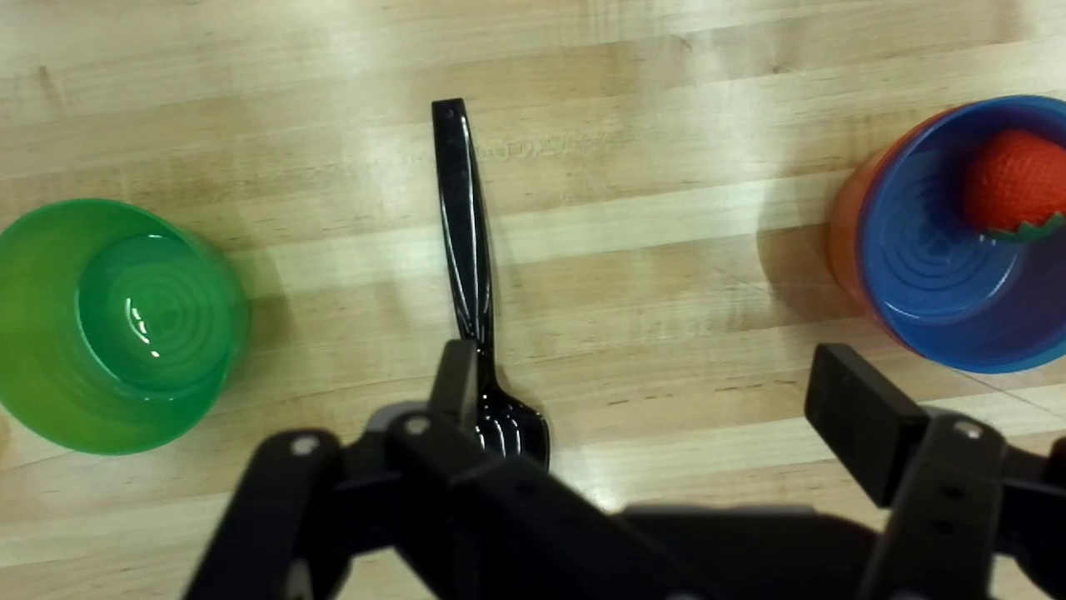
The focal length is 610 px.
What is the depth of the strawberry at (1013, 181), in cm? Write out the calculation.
Actual span: about 4.6 cm
Edge pixels: (1013, 131), (1013, 235)
Span in the image = 235 - 131 = 104 px
Depth = focal length * actual span / span in the image = 610 * 4.6 / 104 = 27.0 cm
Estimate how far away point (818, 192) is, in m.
0.322
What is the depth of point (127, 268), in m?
0.318
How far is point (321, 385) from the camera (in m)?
0.332
